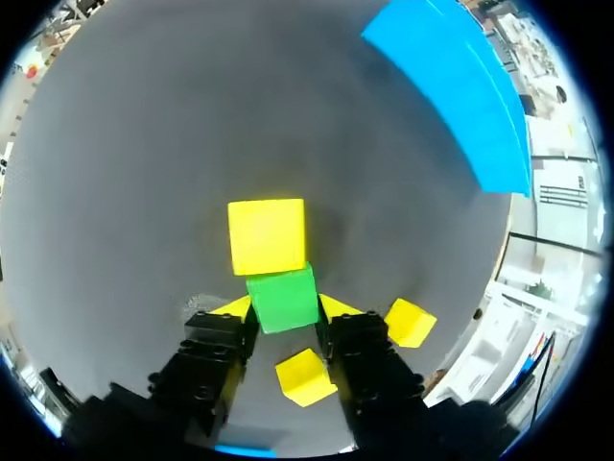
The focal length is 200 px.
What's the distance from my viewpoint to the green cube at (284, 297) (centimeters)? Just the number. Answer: 8.7
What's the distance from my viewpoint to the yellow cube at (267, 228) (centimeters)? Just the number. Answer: 8.0
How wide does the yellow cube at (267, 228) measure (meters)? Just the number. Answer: 0.030
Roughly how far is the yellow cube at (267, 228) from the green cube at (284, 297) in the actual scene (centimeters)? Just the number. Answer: 3.3
